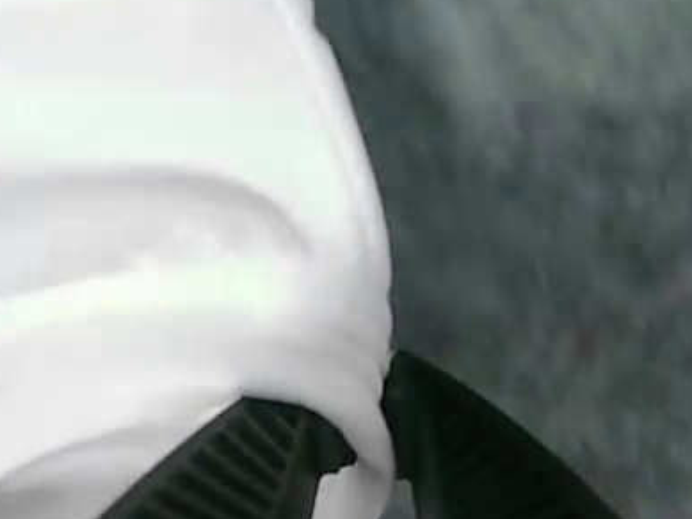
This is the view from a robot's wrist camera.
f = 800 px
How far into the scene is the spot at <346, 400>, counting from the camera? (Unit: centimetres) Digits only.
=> 12.1
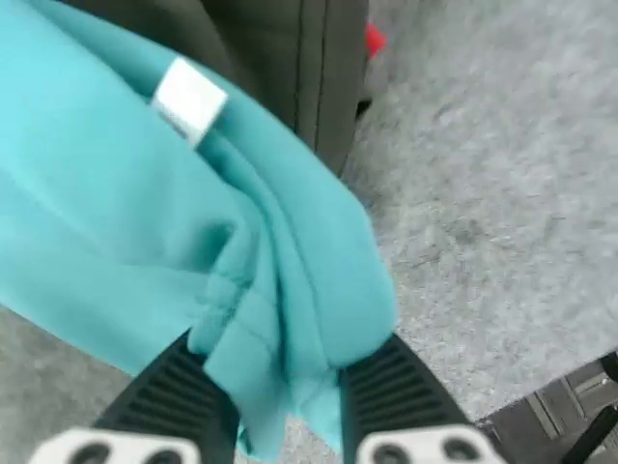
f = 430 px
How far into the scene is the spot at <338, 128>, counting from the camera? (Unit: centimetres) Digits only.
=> 16.3
